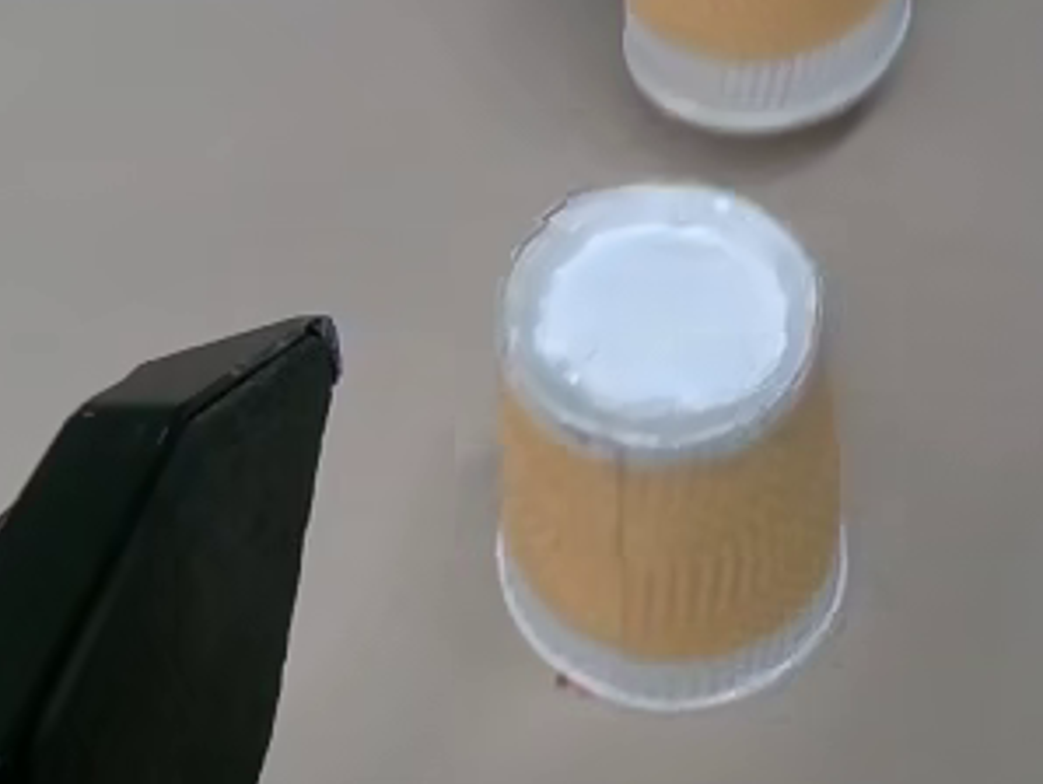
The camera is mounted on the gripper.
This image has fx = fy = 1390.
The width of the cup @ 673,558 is 56 millimetres.
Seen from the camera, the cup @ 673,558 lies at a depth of 225 millimetres.
